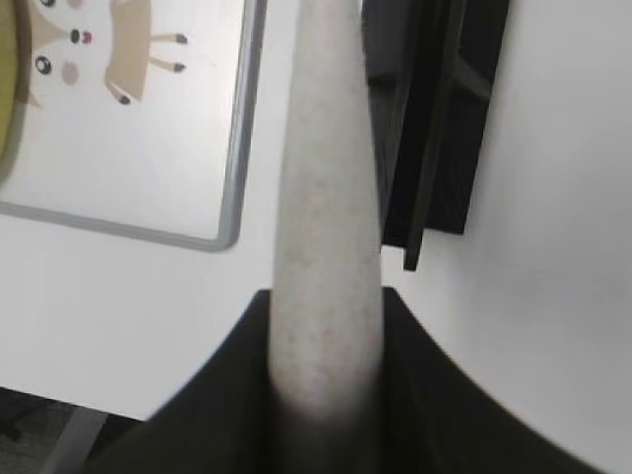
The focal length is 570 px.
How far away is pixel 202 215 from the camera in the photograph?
0.358 meters

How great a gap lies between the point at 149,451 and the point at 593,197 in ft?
1.035

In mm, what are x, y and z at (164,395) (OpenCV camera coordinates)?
(-100, 105, 392)

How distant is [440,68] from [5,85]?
0.267 meters

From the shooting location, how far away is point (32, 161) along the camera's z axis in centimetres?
36.7

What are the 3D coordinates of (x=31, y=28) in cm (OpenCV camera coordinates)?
(-17.1, -12.5, 34.9)

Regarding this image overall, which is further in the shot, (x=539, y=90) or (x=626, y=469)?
(x=626, y=469)

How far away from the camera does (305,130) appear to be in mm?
96

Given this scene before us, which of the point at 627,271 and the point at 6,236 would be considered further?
the point at 6,236

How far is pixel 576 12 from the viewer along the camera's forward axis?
305 millimetres

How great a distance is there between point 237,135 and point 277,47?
5.7cm

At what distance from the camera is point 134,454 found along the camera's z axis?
6.7 cm

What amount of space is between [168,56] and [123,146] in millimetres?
61

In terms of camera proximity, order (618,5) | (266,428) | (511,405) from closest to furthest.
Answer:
(266,428) → (618,5) → (511,405)

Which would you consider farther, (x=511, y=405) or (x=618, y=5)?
(x=511, y=405)

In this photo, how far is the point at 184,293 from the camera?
0.375 metres

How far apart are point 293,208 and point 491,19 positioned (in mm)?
264

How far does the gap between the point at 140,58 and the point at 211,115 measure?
0.177 ft

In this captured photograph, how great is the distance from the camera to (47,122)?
360mm

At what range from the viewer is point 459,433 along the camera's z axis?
70 millimetres

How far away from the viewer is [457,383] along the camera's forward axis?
0.270 feet

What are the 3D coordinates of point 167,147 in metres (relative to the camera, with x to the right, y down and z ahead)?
(-0.091, -0.055, 0.352)

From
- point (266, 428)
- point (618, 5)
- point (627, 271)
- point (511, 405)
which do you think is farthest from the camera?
point (511, 405)
